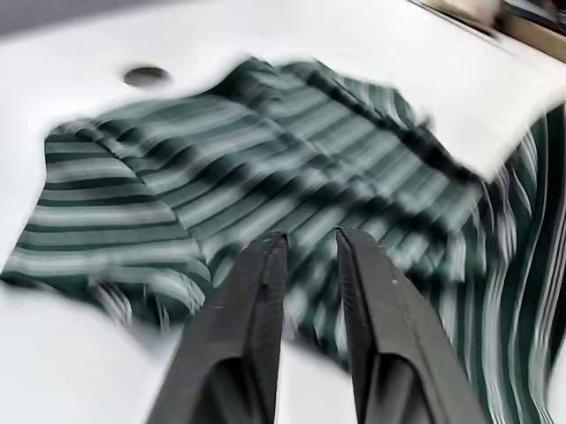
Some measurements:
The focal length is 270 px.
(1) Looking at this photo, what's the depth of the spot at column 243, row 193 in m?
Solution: 0.245 m
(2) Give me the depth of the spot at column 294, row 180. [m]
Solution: 0.255 m
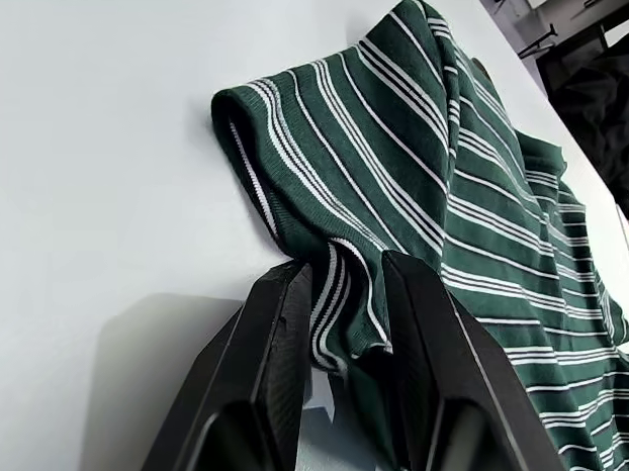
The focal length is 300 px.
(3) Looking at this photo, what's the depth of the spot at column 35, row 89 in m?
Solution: 0.086 m
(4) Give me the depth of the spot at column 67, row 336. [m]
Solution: 0.072 m
